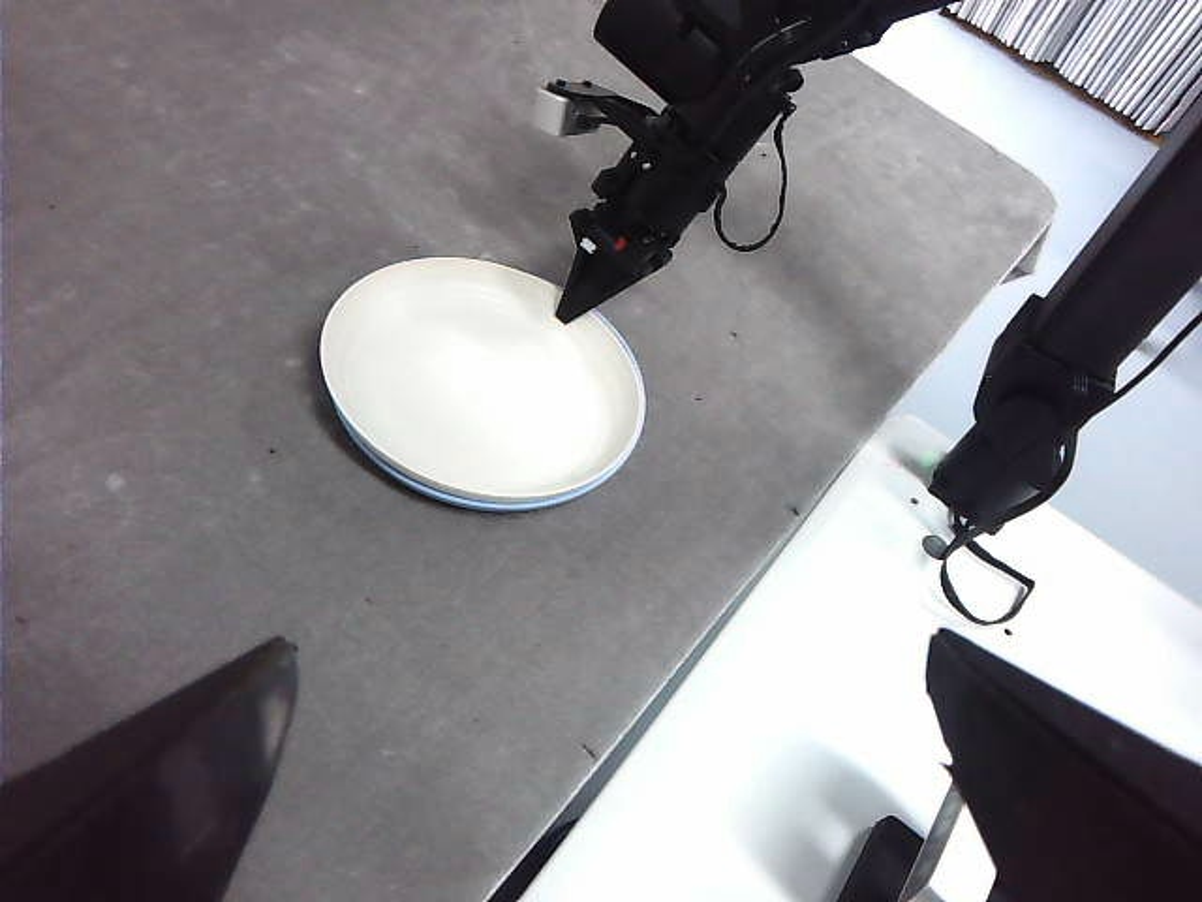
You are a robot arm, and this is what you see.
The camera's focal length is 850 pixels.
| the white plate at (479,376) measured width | 8.1 inches. |
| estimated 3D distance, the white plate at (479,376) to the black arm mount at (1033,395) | 13.8 inches. |
